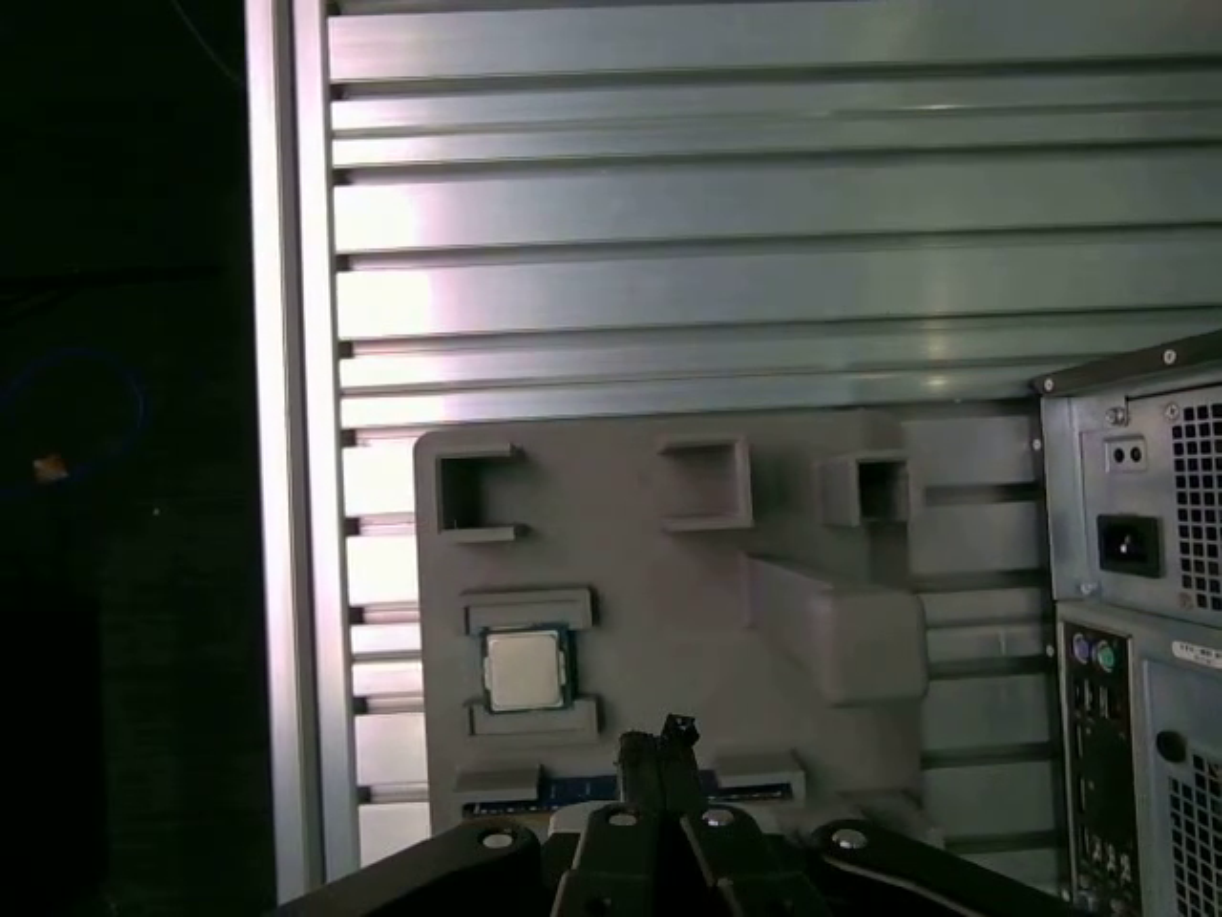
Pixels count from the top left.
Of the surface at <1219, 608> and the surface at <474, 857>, the surface at <1219, 608> is lower.
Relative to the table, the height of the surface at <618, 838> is 240 millimetres.
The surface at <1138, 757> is 57 millimetres above the table.
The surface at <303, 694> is 0 millimetres above the table.
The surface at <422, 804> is 0 millimetres above the table.
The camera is 343 millimetres above the table.
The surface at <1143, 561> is 48 millimetres above the table.
